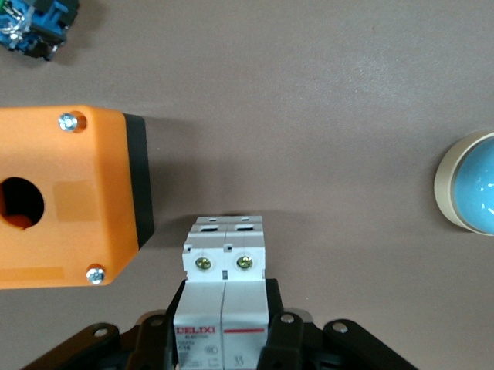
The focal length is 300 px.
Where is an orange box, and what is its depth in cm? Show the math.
Location: (76, 210)
Edges: (76, 105), (76, 285)
Span in the image = 285 - 105 = 180 px
Actual span ≈ 7.5 cm
Distance from the camera = focal length × actual span / span in the image = 300 × 7.5 / 180 = 12.5 cm
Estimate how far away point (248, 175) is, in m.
0.184
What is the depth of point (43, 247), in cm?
12.4
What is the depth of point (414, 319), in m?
0.202
